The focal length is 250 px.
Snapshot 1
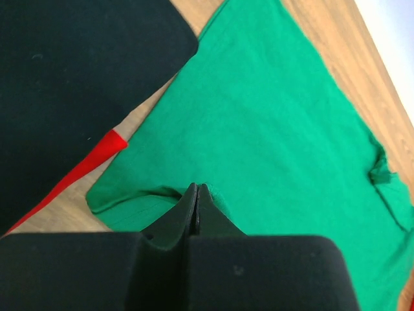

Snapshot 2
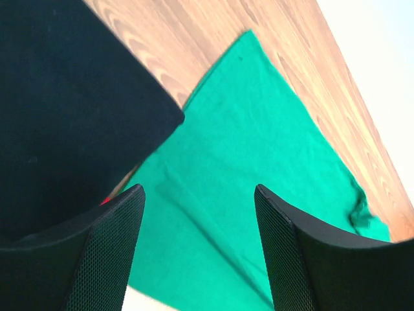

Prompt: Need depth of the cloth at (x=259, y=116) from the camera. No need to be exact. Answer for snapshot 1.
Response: 31 cm

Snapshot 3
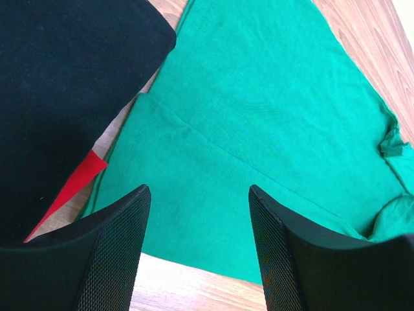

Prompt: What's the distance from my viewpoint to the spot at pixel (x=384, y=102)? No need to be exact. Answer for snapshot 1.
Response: 48 cm

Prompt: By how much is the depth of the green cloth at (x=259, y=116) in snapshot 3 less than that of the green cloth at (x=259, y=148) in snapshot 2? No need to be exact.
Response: 7 cm

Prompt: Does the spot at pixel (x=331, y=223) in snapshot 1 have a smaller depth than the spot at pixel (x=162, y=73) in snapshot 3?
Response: No

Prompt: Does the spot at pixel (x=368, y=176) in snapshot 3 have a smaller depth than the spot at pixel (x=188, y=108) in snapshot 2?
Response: No

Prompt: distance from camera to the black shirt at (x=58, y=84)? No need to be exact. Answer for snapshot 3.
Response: 11 cm

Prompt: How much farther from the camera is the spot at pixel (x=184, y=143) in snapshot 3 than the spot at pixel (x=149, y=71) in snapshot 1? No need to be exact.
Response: 6 cm

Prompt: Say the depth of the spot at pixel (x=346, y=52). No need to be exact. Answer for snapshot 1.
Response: 41 cm

